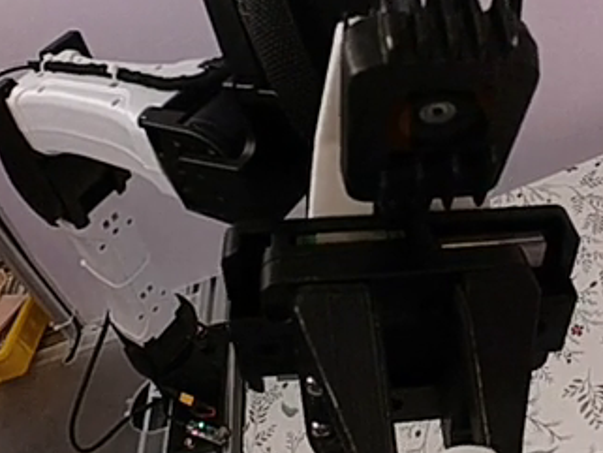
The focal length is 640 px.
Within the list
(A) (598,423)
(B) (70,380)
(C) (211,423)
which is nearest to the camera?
(A) (598,423)

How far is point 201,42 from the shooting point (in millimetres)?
743

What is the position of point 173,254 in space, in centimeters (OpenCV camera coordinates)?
(-18.8, 4.2, 93.1)

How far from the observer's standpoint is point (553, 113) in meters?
0.81

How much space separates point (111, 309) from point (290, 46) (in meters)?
0.48

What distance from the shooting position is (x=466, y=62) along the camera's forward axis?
10.2 cm

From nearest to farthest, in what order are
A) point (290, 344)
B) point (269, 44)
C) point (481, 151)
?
1. point (481, 151)
2. point (290, 344)
3. point (269, 44)

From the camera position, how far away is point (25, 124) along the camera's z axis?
414 mm

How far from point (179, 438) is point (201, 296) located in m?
0.27

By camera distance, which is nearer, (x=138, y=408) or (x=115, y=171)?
(x=115, y=171)

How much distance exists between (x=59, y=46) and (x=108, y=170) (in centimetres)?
10.8

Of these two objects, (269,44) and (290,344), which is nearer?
(290,344)

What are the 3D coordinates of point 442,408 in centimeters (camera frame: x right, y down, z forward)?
(4.3, 5.7, 19.2)

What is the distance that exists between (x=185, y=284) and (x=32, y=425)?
31.5 centimetres

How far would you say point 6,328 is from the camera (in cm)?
95.5

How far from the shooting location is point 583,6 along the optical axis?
72.2 centimetres

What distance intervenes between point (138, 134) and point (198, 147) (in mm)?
57

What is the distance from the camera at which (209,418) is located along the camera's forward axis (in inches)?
27.51

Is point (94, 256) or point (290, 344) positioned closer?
point (290, 344)

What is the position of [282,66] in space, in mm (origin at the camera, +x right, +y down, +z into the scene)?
(-7, -53, 212)

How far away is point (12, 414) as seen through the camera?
2.911ft

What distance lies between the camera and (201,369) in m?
0.73

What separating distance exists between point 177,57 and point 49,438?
0.53 m
